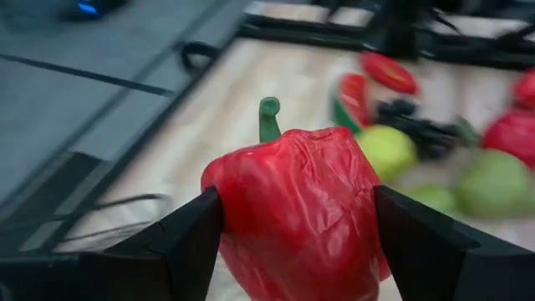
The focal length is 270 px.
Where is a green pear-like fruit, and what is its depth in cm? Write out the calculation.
Location: (493, 185)
Endpoints: (488, 150), (496, 216)
Size in the image = sqrt((496 - 488)**2 + (216 - 150)**2) = 66 px
Physical size ~ 7.8 cm
Distance = focal length * physical size / size in the image = 270 * 7.8 / 66 = 31.9 cm
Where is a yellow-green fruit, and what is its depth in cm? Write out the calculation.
Location: (387, 145)
Endpoints: (374, 125), (403, 171)
Size in the image = sqrt((403 - 374)**2 + (171 - 125)**2) = 54 px
Physical size ~ 7.0 cm
Distance = focal length * physical size / size in the image = 270 * 7.0 / 54 = 35.0 cm
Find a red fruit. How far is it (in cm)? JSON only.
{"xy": [510, 134], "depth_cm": 33.4}
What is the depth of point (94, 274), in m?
0.042
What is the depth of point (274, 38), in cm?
63.5
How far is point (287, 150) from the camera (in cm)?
9.5
